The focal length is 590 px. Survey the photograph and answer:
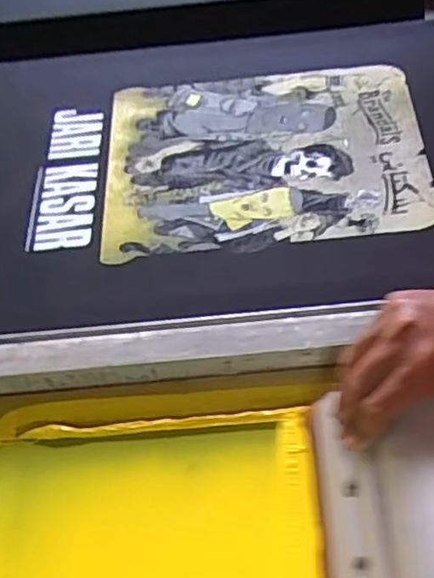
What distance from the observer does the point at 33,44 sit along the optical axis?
892 mm

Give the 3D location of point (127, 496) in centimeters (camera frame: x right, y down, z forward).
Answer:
(-6.5, 14.8, 41.0)

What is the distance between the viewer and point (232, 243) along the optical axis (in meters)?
0.567

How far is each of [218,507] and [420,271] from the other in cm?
27.2

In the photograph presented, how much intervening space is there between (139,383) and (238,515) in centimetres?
13.8

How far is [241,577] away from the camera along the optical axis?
35.6cm

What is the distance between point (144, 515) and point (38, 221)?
0.327 m

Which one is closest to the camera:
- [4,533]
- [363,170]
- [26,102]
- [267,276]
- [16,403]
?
[4,533]

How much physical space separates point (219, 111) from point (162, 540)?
0.473 meters

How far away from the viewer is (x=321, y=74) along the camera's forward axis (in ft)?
2.310

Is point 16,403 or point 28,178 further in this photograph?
point 28,178

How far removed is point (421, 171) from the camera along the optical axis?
1.935 ft

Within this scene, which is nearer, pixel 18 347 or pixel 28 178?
pixel 18 347

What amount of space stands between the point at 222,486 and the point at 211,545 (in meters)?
0.043

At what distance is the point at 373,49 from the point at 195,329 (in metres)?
0.433

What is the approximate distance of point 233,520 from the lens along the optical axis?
38.4cm

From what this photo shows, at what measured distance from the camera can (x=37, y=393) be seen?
1.579ft

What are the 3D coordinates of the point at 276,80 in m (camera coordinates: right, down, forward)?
(0.070, -0.218, 0.715)

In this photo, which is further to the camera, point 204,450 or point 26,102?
point 26,102

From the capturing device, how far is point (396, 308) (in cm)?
34.1

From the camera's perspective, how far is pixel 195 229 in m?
0.583

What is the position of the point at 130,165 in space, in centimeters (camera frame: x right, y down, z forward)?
(-8.2, -11.5, 65.6)

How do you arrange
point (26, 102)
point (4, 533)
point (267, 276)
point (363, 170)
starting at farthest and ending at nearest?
point (26, 102)
point (363, 170)
point (267, 276)
point (4, 533)
